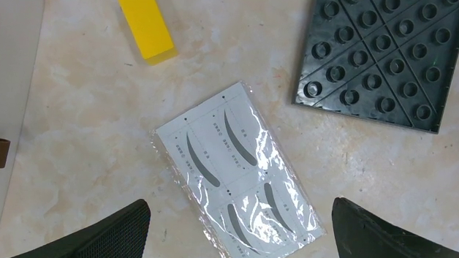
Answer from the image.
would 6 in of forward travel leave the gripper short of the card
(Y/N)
N

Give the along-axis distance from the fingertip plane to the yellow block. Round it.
That'd be 6 in.

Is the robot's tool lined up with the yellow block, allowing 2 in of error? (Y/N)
N

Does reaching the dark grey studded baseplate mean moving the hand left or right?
Right for the dark grey studded baseplate.

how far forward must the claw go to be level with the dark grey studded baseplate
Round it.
Approx. 6 in.

